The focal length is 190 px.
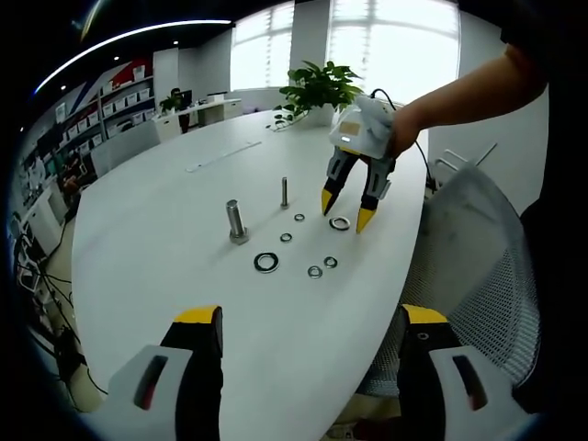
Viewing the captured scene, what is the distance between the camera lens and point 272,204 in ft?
1.200

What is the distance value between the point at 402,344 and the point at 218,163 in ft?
1.920

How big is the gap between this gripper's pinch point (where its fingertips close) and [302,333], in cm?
9.5

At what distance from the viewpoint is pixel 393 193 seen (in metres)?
0.428

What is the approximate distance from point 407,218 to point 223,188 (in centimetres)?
40.0

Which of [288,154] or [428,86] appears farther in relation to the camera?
[428,86]

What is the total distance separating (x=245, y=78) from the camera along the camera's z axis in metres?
3.035

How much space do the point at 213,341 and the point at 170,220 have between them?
13.09 inches

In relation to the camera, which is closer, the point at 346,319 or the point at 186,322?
the point at 186,322

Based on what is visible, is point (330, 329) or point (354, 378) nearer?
point (354, 378)

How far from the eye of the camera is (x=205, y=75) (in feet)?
10.632

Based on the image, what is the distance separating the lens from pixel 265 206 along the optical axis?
14.20 inches

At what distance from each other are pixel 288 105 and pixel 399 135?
79.2cm

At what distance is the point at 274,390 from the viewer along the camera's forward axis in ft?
0.449

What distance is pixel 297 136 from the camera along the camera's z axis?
0.744 m

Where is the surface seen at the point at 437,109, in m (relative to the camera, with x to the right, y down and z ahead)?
(0.206, -0.179, 0.209)

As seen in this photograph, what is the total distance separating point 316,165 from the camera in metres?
0.516

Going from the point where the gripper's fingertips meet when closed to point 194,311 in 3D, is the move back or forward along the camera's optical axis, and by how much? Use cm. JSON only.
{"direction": "back", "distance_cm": 2.6}

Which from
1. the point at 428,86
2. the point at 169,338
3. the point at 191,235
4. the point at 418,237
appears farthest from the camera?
the point at 428,86

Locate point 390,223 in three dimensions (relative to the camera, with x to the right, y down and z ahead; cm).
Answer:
(16.1, -0.3, 34.0)

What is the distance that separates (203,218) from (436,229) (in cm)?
45.1

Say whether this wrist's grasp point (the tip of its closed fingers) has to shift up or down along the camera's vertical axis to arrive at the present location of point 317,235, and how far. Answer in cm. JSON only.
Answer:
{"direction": "up", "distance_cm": 4.2}

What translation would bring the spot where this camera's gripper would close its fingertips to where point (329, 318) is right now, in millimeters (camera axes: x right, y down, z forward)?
(25, 48, 88)

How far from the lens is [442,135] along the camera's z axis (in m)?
1.824

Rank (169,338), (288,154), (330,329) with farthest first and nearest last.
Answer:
(288,154)
(330,329)
(169,338)

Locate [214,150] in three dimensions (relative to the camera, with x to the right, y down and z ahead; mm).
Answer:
(-322, -267, 604)

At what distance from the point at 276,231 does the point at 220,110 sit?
3526 millimetres
